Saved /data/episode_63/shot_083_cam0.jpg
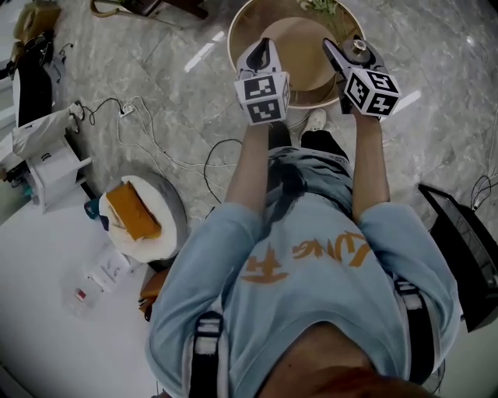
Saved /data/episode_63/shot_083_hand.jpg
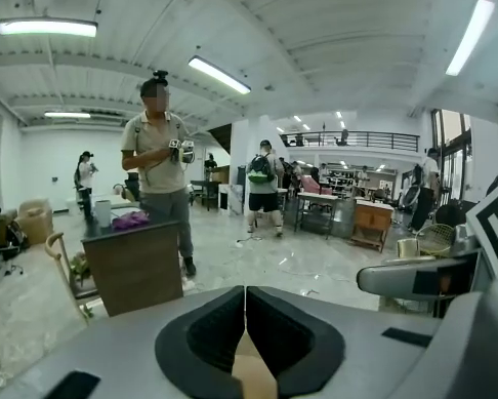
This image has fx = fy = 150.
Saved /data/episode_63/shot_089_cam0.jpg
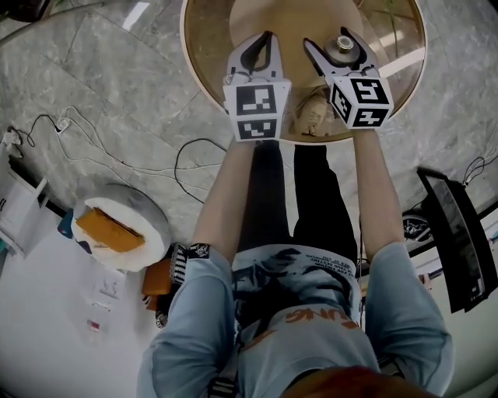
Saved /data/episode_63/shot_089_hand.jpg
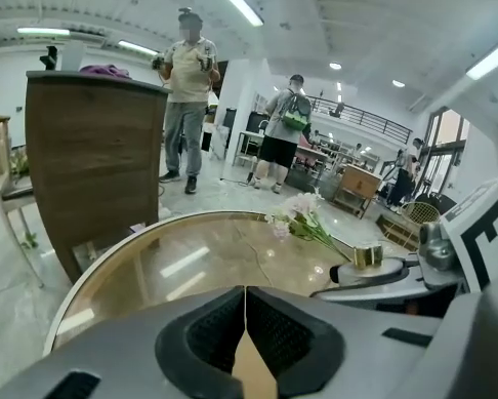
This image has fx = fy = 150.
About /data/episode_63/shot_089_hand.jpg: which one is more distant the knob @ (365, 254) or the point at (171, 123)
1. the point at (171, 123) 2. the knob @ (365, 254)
1.
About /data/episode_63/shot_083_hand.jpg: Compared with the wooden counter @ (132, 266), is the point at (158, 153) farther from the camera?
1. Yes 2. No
1.
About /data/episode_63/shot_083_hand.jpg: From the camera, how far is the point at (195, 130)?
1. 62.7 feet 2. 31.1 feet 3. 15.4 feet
3.
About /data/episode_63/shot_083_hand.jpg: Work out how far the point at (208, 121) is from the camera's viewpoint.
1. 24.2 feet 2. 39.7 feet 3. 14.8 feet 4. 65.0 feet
3.
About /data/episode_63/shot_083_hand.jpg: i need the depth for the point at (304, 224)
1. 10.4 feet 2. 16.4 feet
1.
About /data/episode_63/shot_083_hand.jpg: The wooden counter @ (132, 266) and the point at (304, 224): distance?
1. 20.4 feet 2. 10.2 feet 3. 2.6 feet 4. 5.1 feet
2.
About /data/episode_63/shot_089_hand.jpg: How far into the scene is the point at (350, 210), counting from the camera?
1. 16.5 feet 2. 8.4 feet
2.
